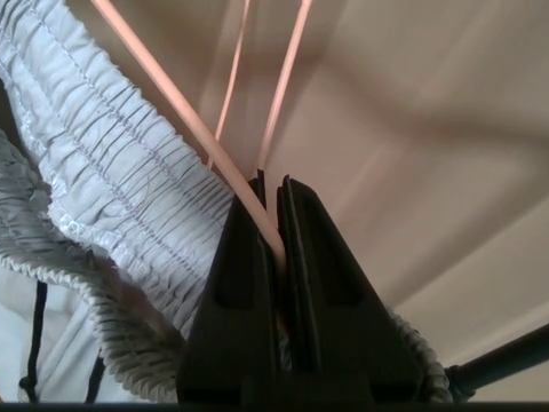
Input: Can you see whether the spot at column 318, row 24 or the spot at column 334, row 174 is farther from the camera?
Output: the spot at column 334, row 174
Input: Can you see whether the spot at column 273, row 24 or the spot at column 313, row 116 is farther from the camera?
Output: the spot at column 313, row 116
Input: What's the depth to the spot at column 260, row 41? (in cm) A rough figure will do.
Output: 33 cm
